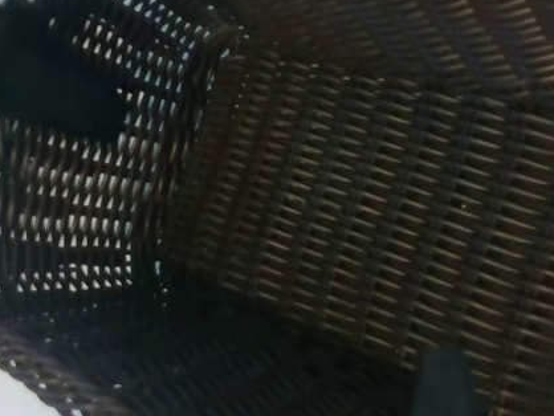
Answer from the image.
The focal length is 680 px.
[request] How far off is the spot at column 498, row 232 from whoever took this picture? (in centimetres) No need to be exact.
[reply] 28
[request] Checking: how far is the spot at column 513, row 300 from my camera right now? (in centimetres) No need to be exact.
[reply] 27
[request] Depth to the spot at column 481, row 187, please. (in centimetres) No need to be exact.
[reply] 29
